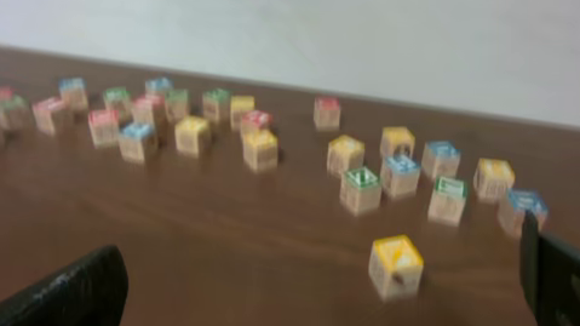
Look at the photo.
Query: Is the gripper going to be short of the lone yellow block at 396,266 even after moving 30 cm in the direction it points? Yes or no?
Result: no
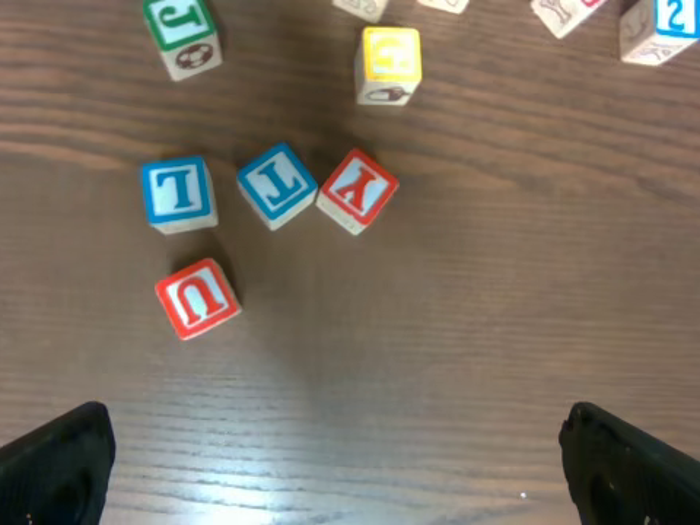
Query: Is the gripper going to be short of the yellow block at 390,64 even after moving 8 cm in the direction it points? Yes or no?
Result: yes
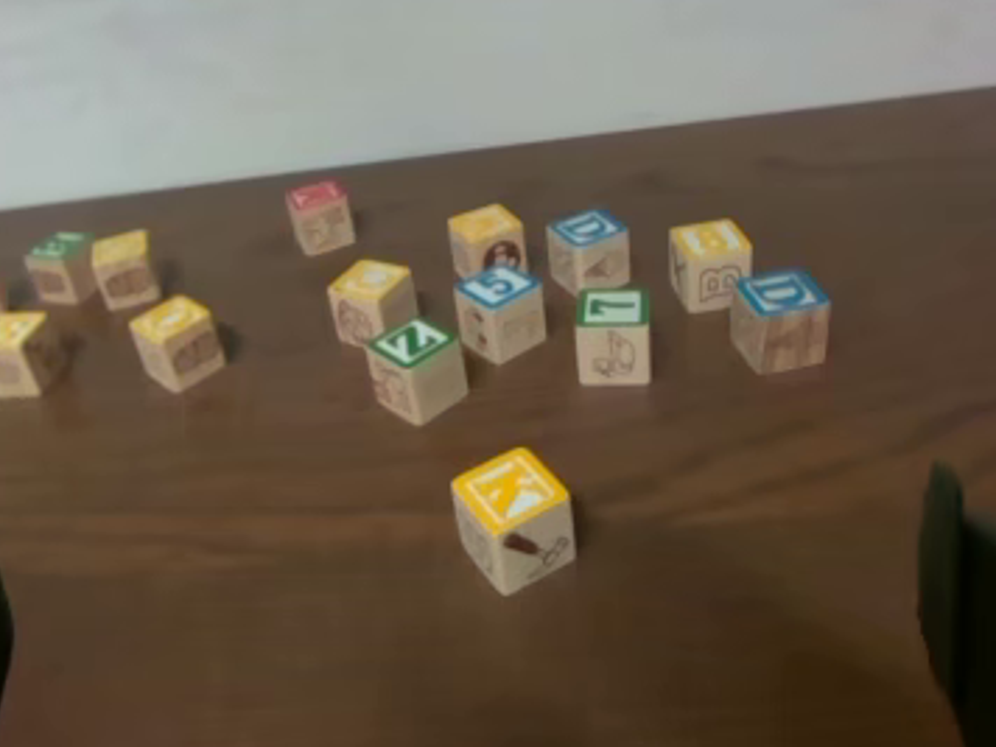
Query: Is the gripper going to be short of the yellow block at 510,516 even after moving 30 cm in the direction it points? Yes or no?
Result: no
